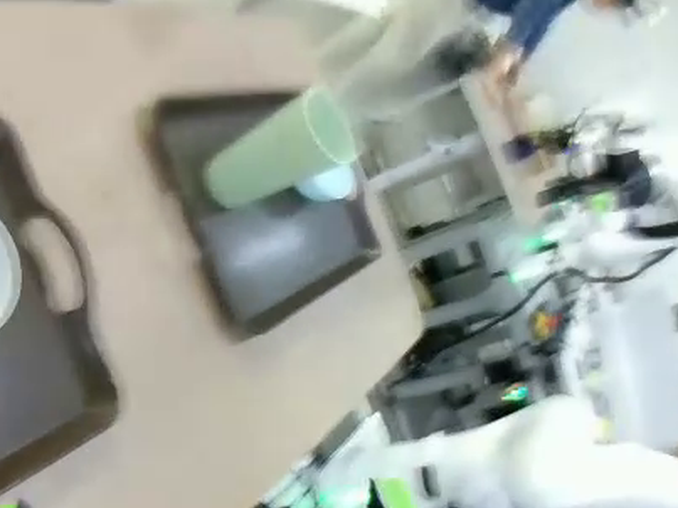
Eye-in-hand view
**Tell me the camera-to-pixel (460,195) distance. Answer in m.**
3.98

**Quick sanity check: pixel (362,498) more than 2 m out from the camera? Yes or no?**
no

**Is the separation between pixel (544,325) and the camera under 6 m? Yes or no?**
yes

